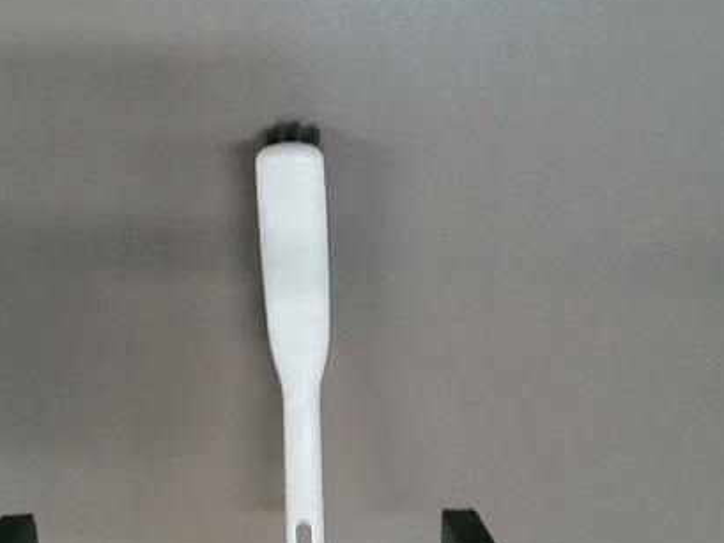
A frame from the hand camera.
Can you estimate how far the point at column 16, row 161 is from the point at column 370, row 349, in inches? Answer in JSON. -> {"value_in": 10.2}
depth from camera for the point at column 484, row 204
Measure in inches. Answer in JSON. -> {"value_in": 17.4}
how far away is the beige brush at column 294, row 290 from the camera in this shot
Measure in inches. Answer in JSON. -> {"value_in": 15.8}
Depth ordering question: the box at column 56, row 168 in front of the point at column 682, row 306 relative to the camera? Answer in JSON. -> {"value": null}
